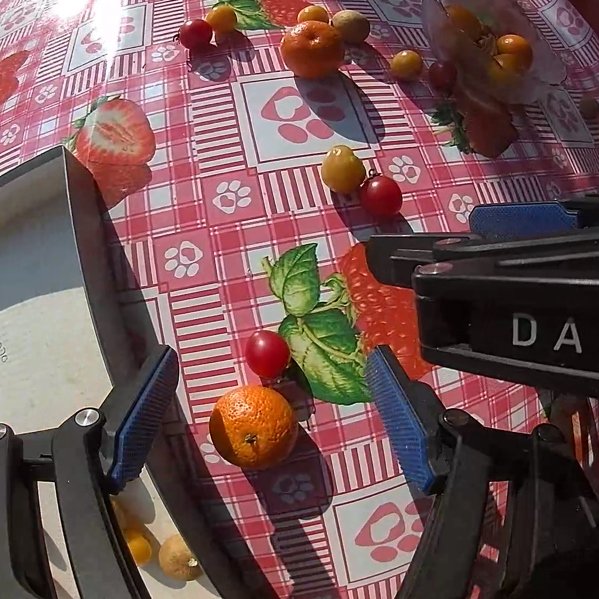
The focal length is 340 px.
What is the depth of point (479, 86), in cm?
18.2
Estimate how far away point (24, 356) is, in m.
0.142
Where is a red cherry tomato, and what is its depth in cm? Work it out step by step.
Position in the image: (267, 352)
Edges: (248, 339), (285, 367)
Span in the image = √((285 - 248)² + (367 - 339)²) = 46 px
Actual span ≈ 1.9 cm
Depth = focal length × actual span / span in the image = 340 × 1.9 / 46 = 14.0 cm
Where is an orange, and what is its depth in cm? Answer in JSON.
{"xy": [252, 424], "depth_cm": 11.7}
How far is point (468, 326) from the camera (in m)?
0.058
